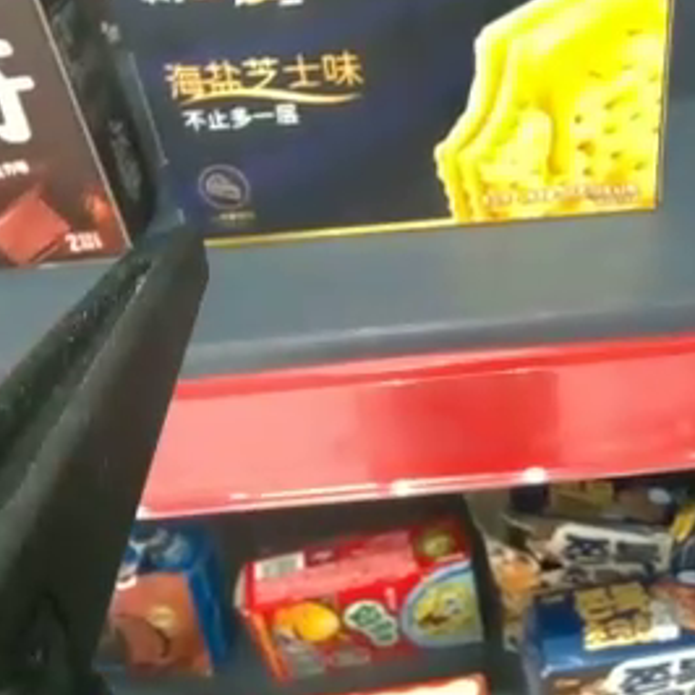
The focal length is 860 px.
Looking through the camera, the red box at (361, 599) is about 0.590 metres away.
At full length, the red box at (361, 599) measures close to 0.159 metres.
